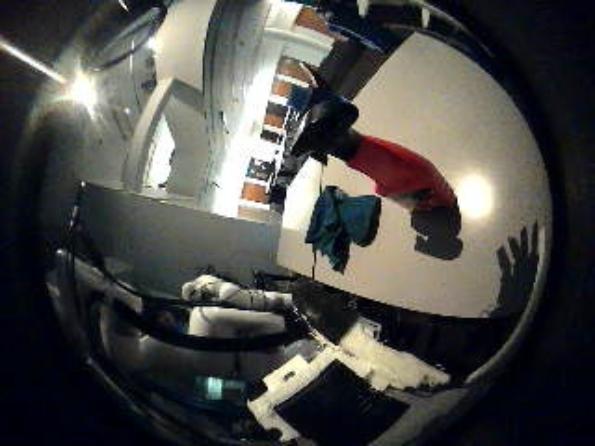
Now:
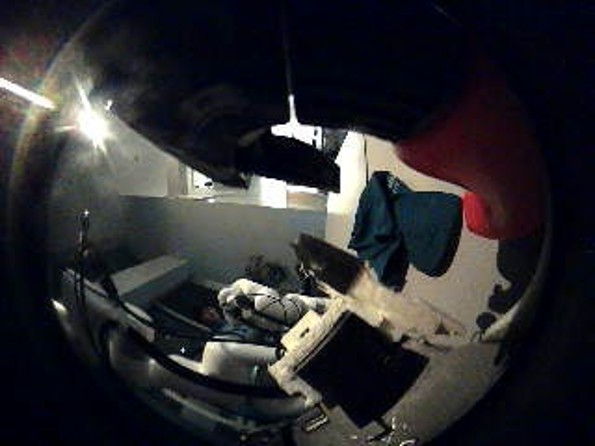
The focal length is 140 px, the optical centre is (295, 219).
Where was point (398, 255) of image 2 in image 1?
[342, 237]
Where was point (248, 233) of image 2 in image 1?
[200, 241]
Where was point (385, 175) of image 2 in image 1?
[334, 188]
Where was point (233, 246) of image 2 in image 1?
[183, 253]
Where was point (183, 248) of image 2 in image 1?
[130, 250]
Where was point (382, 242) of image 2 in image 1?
[330, 231]
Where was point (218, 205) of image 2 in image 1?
[173, 207]
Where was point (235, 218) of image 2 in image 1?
[188, 224]
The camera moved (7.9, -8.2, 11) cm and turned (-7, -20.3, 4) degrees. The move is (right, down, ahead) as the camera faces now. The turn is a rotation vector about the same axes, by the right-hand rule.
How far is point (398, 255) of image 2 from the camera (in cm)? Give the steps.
In image 1: (342, 237)
Lens distortion: too large to triangulate
Estimated depth ~ 25.2 cm
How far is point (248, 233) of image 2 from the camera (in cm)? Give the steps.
In image 1: (200, 241)
Lens distortion: too large to triangulate
Estimated depth ~ 240.9 cm
